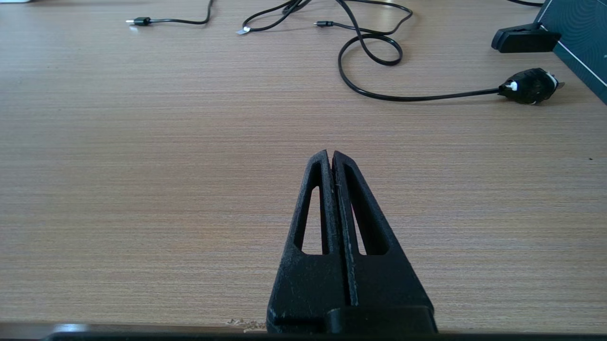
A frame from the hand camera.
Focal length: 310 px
- The point at (261, 66) and the point at (80, 230): which is further from the camera? Answer in JSON.
- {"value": "point at (261, 66)"}
- What's the z-distance of the point at (77, 137) from the camera? Measure in inches. Answer in JSON.
- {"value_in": 11.4}
- I need to know which is nearer the camera, the point at (270, 144) or the point at (543, 328). Answer in JSON.
- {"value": "point at (543, 328)"}
- Depth estimate for the point at (463, 62), please. Measure in inches. Answer in JSON.
- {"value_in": 13.9}
- what is distance of the point at (372, 113) to the camera
Measure in inches. Answer in JSON.
- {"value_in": 11.8}
- Please give distance of the point at (270, 144) from the point at (463, 62). Measure in inches. Answer in JSON.
- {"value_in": 9.8}
